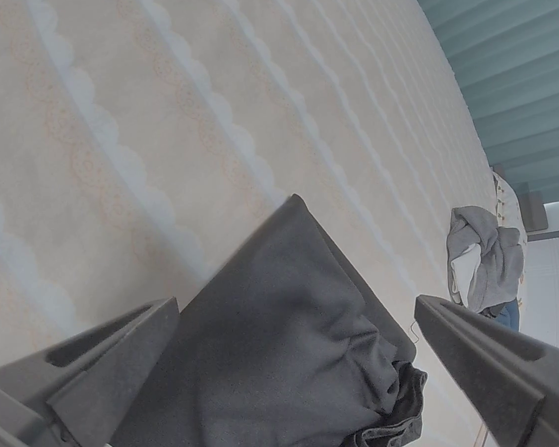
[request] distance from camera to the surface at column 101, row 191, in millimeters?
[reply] 124
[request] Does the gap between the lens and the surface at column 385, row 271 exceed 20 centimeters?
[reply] Yes.
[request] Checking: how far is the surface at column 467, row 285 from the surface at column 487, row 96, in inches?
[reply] 51.3
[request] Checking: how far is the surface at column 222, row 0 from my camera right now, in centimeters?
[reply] 17.3
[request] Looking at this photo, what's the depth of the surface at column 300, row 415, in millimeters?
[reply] 178
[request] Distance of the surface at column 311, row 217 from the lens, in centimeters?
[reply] 20.2
